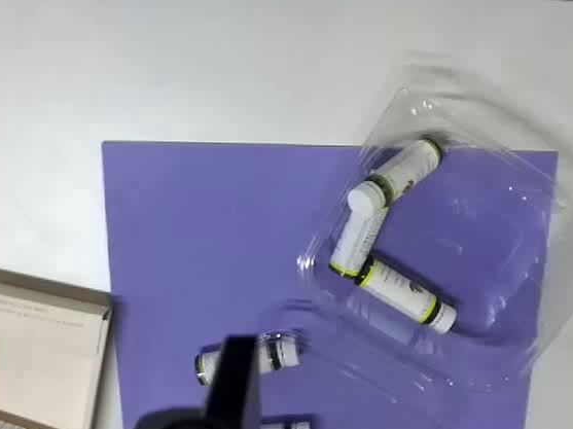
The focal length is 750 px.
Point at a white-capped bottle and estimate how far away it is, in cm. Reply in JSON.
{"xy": [382, 281], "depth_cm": 54.9}
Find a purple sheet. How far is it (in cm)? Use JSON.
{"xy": [212, 204], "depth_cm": 55.5}
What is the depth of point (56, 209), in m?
0.56
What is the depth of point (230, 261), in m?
0.57
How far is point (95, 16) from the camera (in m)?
0.52
